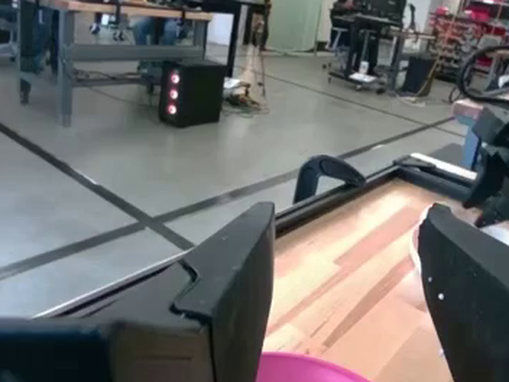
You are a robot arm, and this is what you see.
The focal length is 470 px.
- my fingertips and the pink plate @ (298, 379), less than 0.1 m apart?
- no
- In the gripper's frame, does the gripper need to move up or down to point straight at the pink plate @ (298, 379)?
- down
